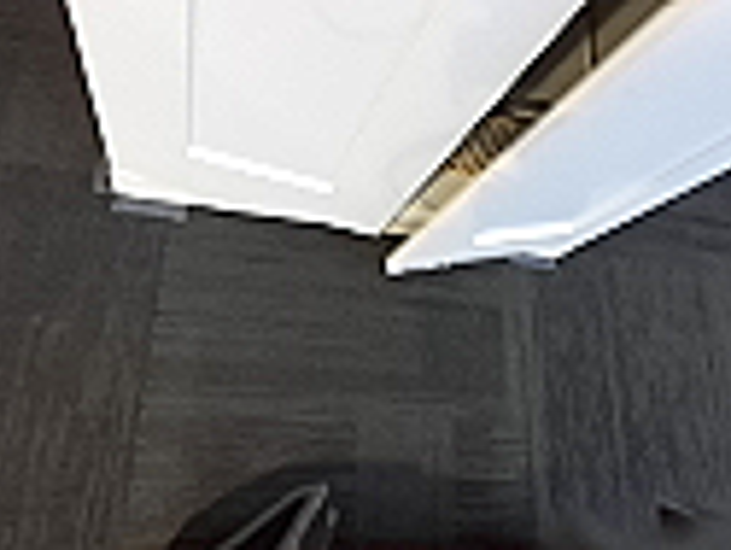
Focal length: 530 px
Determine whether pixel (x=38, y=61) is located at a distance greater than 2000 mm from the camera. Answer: No.
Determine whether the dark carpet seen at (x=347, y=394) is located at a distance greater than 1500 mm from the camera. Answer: No.
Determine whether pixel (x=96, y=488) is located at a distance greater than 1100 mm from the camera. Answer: No.
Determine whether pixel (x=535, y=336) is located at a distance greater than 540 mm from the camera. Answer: Yes.
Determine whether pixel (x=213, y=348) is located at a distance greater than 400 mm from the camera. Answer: Yes.
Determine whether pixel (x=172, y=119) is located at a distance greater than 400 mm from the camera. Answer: Yes.
